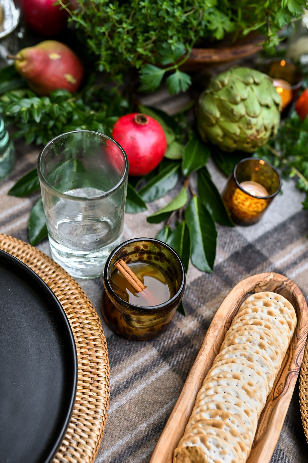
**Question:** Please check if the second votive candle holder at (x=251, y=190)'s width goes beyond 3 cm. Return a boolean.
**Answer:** true

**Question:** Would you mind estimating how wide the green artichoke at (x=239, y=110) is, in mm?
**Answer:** about 109 mm

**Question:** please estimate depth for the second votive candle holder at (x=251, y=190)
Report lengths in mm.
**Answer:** about 679 mm

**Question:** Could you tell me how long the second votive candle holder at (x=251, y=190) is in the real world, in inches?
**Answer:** about 3.3 in

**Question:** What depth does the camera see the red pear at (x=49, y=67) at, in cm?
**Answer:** about 70.9 cm

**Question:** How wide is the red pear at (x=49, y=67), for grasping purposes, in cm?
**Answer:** about 7.1 cm

